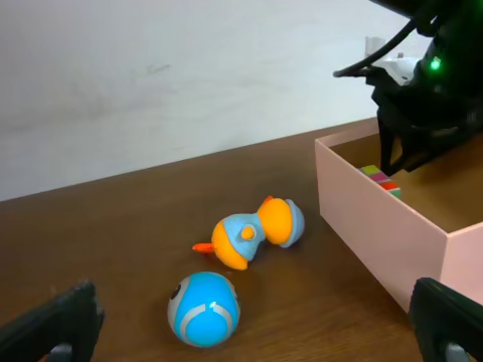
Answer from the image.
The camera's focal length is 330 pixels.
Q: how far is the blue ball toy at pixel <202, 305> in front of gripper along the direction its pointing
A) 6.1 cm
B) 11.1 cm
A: B)
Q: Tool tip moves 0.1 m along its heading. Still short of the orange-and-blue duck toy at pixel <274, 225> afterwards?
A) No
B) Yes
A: B)
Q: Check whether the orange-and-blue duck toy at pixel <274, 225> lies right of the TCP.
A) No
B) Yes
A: B)
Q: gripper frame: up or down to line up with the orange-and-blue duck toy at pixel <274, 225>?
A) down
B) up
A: A)
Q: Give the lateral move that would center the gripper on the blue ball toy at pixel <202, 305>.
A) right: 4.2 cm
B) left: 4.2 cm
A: B)
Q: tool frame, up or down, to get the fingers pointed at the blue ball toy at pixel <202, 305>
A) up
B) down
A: B)
